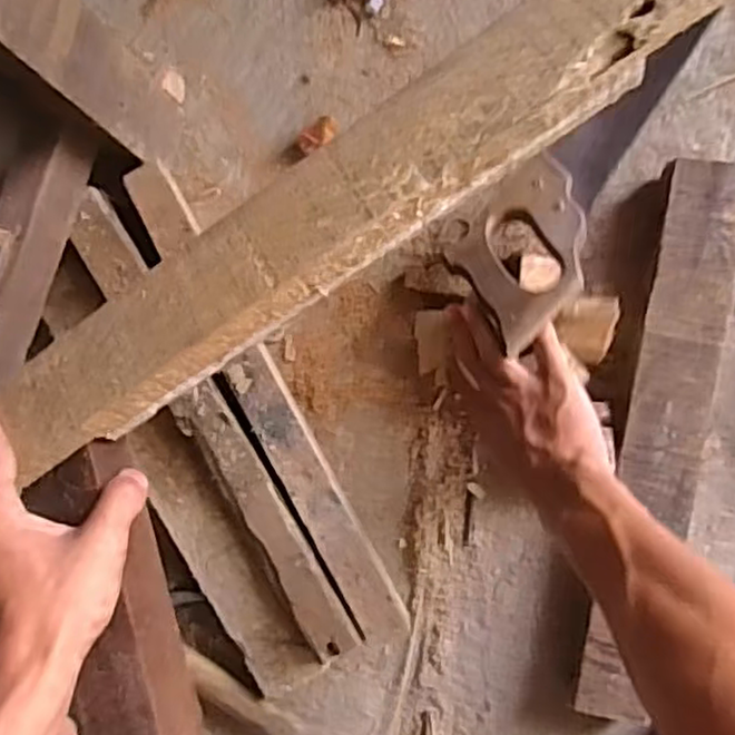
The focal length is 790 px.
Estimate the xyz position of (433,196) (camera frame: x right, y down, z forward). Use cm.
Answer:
(3.2, -8.4, 39.3)

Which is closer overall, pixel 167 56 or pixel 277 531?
pixel 277 531

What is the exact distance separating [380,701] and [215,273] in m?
0.42

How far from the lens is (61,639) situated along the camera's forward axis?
1.172ft

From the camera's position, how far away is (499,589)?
0.65 meters

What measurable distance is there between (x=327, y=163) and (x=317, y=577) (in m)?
0.33

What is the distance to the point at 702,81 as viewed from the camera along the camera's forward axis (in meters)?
0.66

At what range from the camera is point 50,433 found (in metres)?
0.41

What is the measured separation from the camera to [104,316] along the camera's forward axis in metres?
0.42

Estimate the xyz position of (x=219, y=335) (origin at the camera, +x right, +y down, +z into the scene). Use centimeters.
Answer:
(-7.7, -1.6, 40.2)

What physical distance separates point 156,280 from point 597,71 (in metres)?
0.24

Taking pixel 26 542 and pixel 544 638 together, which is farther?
pixel 544 638

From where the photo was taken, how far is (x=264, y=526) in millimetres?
605

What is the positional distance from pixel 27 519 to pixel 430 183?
25.9 cm

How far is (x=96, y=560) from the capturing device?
0.38 m

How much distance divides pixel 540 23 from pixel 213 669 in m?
0.52

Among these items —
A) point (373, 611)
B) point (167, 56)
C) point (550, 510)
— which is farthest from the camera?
point (167, 56)

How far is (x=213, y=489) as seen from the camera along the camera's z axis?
0.62 metres

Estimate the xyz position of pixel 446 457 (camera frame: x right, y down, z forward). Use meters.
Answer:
(0.063, 0.076, 0.654)

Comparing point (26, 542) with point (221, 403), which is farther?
point (221, 403)

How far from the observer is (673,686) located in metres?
0.34

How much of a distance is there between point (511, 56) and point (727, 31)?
0.37 metres

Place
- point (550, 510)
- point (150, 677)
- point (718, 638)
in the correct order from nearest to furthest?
point (718, 638) → point (150, 677) → point (550, 510)
